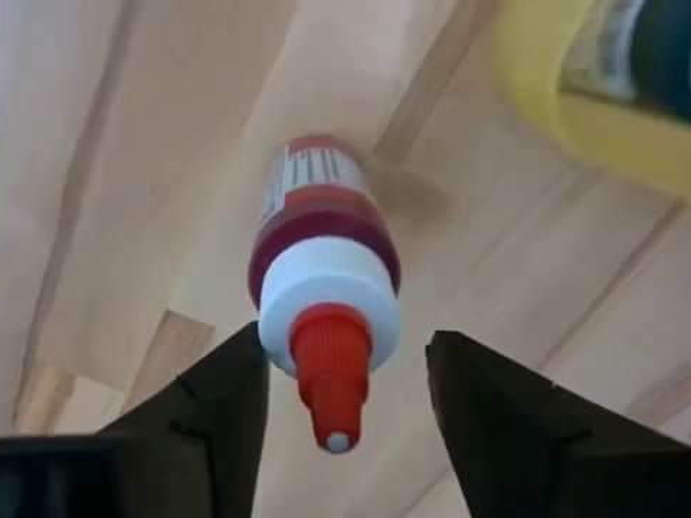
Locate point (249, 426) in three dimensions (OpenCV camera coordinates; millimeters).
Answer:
(-17, 30, 81)

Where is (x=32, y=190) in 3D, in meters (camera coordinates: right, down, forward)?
(-0.117, -0.026, 0.165)

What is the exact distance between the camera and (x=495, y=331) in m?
0.211

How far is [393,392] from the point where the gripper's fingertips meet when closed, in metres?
0.123

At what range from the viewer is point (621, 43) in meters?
0.098

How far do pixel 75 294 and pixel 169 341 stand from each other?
0.142 ft

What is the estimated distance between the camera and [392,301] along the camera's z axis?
0.091m

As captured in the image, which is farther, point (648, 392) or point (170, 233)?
point (648, 392)

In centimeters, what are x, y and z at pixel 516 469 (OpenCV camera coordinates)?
(2.6, 3.2, 7.2)

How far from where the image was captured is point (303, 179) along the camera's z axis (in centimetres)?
12.1

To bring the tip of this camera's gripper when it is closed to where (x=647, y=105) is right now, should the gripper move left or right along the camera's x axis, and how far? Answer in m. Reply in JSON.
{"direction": "right", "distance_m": 0.060}

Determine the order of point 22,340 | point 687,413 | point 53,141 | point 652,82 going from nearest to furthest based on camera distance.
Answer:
1. point 652,82
2. point 53,141
3. point 22,340
4. point 687,413

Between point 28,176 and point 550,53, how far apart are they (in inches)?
6.77

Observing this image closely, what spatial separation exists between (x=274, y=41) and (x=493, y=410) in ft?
0.426

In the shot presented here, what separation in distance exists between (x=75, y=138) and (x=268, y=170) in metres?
0.069

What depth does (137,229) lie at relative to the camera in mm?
176

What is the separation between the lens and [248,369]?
0.257 feet

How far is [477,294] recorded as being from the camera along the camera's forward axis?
202mm

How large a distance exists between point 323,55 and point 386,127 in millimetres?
33

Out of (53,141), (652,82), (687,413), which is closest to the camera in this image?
(652,82)

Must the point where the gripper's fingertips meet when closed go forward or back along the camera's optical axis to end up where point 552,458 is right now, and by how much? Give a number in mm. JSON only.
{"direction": "back", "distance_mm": 46}

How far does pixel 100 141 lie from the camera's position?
0.160m

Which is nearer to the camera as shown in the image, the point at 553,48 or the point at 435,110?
the point at 553,48

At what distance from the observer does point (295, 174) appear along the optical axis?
0.127 meters

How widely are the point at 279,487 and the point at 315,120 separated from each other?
0.194m

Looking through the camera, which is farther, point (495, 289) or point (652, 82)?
point (495, 289)

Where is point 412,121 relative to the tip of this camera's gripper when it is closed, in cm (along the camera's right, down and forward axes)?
(2.1, -6.9, 5.7)
